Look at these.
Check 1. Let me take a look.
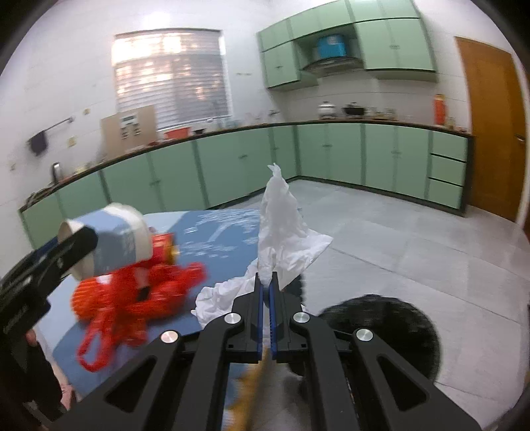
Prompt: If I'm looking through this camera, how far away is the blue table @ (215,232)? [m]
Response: ~0.476 meters.

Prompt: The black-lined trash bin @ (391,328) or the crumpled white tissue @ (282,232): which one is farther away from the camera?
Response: The black-lined trash bin.

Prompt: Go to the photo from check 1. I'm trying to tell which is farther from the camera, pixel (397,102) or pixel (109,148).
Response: Pixel (397,102).

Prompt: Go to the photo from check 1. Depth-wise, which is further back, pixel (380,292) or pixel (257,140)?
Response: Pixel (257,140).

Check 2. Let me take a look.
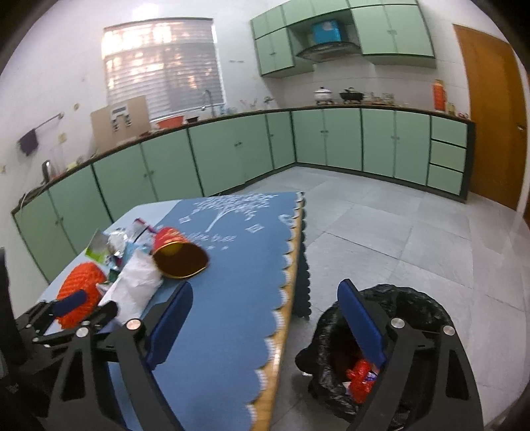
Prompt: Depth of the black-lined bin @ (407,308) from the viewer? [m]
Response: ~0.390 meters.

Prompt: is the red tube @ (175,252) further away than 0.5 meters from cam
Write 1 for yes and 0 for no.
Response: 0

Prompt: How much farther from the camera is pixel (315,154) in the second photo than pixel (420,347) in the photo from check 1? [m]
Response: 2.017 meters.

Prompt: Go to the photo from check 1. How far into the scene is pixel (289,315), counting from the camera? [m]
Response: ~0.087 meters.

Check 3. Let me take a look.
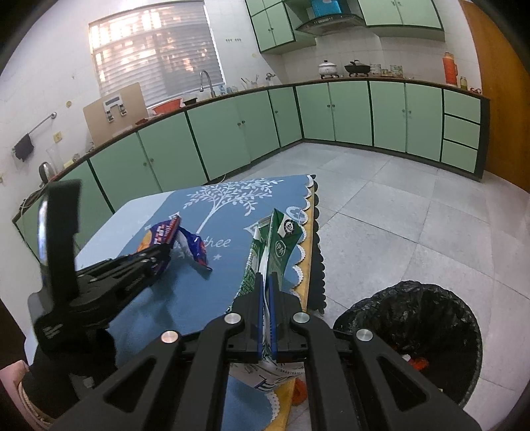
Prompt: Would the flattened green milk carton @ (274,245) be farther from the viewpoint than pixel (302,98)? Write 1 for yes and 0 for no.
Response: 0

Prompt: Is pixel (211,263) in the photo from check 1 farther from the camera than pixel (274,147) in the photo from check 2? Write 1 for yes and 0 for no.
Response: 0

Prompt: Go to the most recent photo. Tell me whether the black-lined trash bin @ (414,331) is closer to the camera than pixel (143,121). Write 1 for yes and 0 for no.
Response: 1

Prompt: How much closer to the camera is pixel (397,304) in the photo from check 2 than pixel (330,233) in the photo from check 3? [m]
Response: 0.609 meters.

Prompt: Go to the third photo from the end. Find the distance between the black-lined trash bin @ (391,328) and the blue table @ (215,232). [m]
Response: ~0.537 meters.

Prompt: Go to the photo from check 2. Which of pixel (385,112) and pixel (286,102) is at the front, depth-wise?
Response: Pixel (385,112).

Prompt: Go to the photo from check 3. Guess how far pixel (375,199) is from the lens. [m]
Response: ~1.155 meters.

